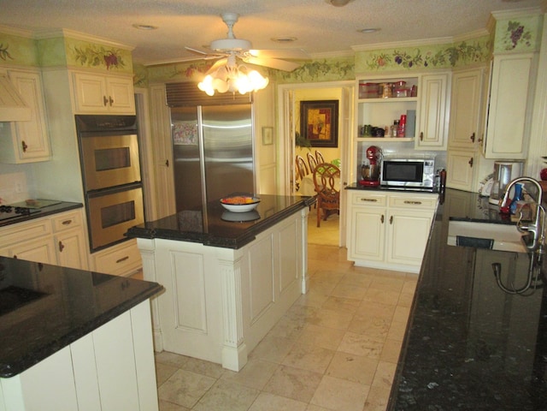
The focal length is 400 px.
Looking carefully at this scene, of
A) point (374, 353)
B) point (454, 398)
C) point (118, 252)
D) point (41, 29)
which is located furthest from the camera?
point (118, 252)

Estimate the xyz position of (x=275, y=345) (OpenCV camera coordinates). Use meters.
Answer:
(0.02, 1.02, 2.92)

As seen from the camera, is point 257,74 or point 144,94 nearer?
point 257,74

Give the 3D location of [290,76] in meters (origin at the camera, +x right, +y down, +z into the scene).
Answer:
(0.21, -1.63, 5.07)

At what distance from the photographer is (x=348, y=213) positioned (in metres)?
4.50

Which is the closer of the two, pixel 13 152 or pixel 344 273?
pixel 13 152

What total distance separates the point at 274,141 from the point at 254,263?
2846 mm

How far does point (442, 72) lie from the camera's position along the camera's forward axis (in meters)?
4.12

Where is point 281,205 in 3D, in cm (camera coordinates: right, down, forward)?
(7, 0, 328)

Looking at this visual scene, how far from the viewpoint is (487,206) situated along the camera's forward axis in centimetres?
332

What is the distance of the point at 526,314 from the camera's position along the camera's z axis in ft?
4.46

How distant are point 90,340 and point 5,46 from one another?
307cm

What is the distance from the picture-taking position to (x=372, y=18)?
3.17 meters

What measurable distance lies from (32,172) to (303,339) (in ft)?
10.0

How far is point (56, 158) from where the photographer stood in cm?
377

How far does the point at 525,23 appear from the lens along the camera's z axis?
3062 mm

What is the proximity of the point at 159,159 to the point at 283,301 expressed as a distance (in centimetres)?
306

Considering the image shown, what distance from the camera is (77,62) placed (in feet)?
11.8

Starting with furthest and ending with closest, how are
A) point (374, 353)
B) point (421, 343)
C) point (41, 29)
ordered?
point (41, 29) → point (374, 353) → point (421, 343)

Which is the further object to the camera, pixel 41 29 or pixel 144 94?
pixel 144 94

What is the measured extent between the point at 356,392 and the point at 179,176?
3.75 meters

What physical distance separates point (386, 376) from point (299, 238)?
1397mm

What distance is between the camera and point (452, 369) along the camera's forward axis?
41.4 inches
